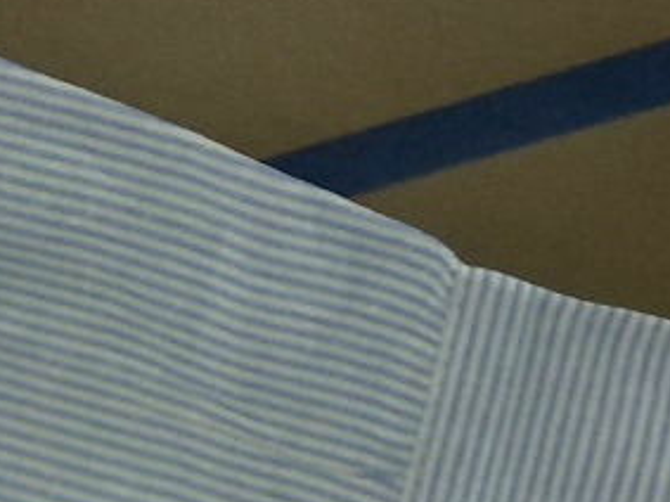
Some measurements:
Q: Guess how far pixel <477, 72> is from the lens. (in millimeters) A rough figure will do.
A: 179
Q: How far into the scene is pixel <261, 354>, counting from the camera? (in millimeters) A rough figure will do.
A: 178
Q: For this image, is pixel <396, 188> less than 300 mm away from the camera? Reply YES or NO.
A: YES
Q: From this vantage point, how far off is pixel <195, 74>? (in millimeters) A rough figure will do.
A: 181
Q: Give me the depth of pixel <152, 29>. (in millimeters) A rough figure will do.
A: 181
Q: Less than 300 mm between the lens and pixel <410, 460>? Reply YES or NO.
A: YES
